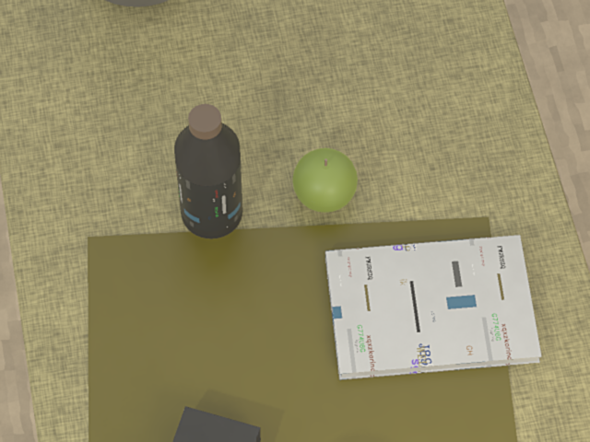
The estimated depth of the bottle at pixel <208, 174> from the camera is 1.62 m.
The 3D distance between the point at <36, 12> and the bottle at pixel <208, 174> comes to 0.36 m.
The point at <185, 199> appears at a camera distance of 1.68 m.
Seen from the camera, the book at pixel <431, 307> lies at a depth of 1.68 m.
